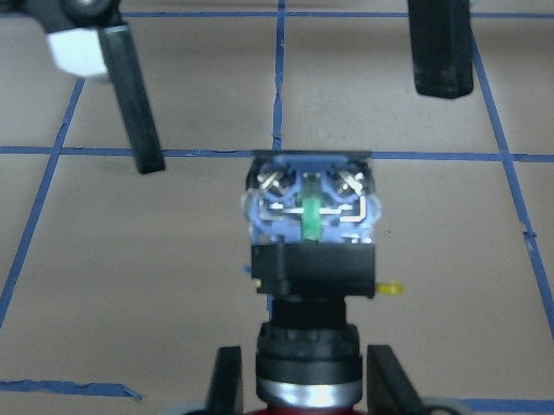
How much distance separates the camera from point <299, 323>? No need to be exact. I'd estimate 0.13 m.
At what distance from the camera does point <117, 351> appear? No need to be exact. The depth is 0.42 m.
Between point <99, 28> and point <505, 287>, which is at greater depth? Point <505, 287> is farther.
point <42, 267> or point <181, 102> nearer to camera Looks like point <42, 267>.
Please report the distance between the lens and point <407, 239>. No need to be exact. Point <407, 239> sits about 0.48 m away.
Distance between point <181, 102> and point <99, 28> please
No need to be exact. Close to 0.46 m.
